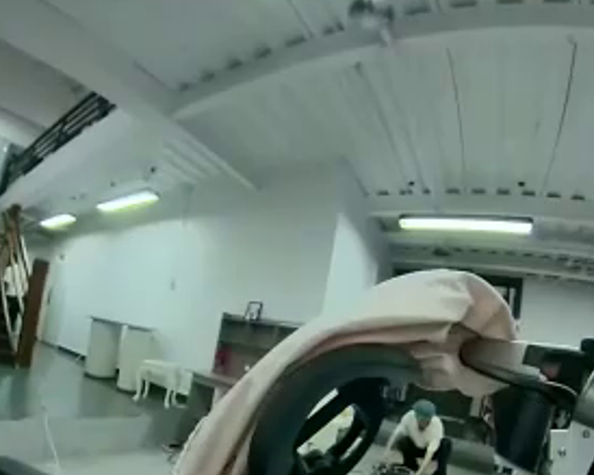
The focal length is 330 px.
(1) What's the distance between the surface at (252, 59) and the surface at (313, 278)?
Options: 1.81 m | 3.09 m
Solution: 1.81 m
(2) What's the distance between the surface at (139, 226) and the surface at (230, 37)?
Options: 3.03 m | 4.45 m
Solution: 3.03 m
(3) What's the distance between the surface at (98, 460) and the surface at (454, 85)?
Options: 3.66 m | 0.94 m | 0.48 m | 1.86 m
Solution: 3.66 m
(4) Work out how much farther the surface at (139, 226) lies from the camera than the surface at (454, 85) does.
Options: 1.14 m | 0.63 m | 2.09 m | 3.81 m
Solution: 2.09 m
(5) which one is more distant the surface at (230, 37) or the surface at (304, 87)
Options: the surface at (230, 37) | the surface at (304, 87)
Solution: the surface at (304, 87)
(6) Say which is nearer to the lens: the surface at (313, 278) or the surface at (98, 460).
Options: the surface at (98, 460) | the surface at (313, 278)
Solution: the surface at (98, 460)
